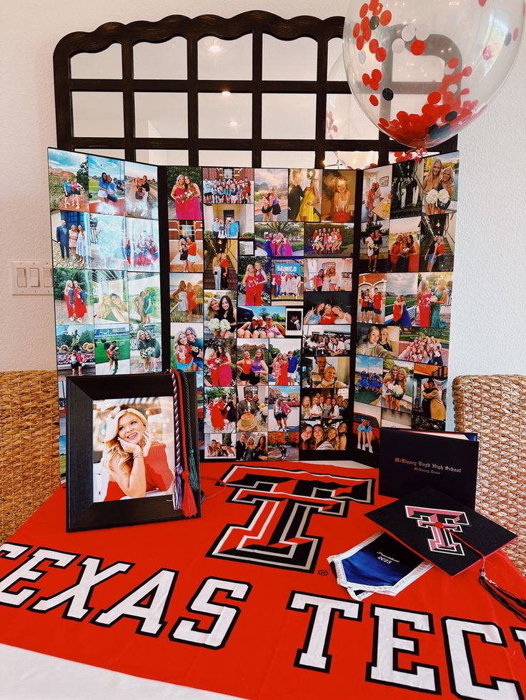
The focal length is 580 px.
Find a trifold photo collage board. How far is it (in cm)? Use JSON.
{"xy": [263, 295], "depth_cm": 174.2}
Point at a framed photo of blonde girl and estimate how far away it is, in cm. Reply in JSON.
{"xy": [125, 450], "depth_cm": 131.9}
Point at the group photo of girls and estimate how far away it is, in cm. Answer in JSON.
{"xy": [440, 184], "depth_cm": 157.7}
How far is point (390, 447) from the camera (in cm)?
141.6
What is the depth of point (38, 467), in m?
1.706
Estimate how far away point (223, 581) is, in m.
1.113
